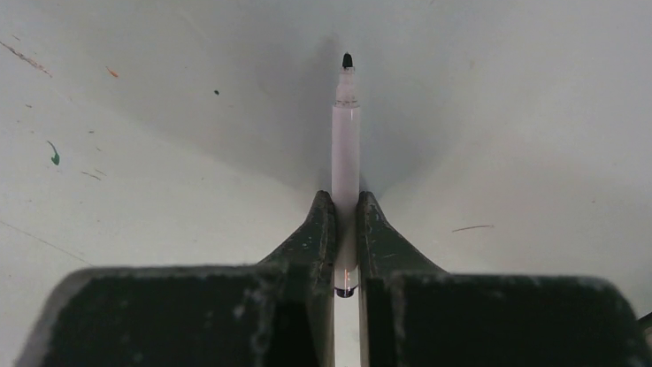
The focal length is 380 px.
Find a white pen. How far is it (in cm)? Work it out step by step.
Pixel: (346, 110)
Edges: (343, 297), (346, 53)
Apparent span = sqrt((346 - 343)**2 + (297 - 53)**2) = 244 px
Real span ~ 8.5 cm
Distance from the camera = focal length * real span / apparent span = 380 * 8.5 / 244 = 13.2 cm
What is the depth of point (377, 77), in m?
0.125
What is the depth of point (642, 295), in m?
0.143
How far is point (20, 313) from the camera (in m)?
0.261
